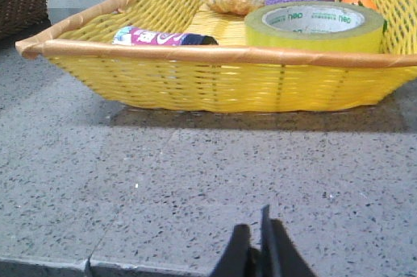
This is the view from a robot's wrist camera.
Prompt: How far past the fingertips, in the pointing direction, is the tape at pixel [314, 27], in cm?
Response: 28.4 centimeters ahead.

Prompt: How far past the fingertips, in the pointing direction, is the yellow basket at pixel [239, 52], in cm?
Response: 15.8 centimeters ahead.

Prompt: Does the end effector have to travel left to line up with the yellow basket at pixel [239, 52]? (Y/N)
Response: Y.

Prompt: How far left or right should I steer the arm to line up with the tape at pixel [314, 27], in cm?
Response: Should be 5.3 centimeters right.

